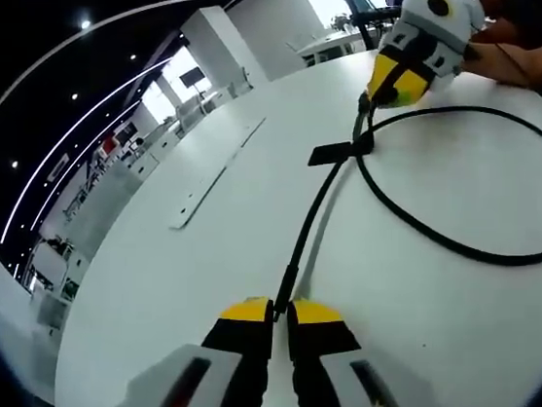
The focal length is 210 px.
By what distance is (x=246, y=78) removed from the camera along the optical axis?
300.3 centimetres

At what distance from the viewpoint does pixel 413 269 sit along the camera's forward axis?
0.095m

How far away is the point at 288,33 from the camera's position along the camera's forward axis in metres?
3.542

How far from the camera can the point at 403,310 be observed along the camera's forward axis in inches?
3.30

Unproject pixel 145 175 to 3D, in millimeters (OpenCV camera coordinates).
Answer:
(-1320, -285, 1852)

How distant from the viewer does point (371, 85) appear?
12.4 cm

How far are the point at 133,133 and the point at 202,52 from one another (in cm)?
253.3

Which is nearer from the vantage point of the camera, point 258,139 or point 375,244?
point 375,244

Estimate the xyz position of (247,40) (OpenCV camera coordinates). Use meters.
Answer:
(-0.637, -4.158, 4.006)

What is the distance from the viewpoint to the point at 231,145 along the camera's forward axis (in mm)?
397

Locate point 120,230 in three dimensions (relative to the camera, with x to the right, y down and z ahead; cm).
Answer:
(-45.9, 8.3, 49.7)

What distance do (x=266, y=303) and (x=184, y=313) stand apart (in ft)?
0.401

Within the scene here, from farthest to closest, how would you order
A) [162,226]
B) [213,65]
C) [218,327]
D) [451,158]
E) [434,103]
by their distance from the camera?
[213,65]
[162,226]
[434,103]
[451,158]
[218,327]

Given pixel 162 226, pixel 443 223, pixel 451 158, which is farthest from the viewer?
pixel 162 226

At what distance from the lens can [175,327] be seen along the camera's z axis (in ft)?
0.508

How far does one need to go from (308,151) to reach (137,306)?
302mm

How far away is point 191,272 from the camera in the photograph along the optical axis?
0.652ft

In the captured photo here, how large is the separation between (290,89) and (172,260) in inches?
20.06

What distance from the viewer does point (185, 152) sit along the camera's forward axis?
0.620 meters

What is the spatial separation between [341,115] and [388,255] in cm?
21.8

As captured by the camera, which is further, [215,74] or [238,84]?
[215,74]

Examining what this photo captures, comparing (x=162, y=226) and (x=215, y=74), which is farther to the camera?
(x=215, y=74)

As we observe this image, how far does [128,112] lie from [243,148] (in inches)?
301.83
